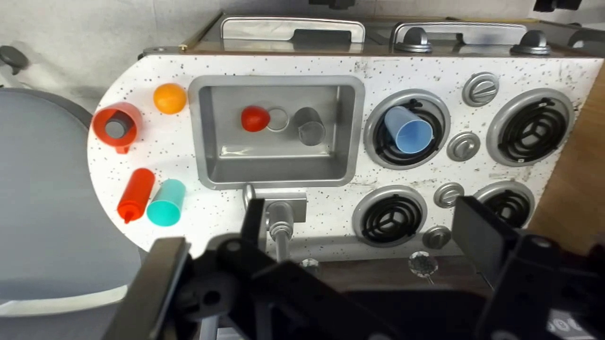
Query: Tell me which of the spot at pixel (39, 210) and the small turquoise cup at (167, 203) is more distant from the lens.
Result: the spot at pixel (39, 210)
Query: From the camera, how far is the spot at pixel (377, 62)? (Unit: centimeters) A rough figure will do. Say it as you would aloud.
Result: forty-eight centimetres
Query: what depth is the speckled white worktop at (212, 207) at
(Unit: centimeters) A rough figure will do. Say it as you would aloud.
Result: fifty-seven centimetres
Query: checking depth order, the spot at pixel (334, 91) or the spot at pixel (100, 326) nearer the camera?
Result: the spot at pixel (334, 91)
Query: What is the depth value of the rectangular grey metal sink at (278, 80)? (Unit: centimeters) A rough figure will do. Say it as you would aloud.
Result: forty-eight centimetres
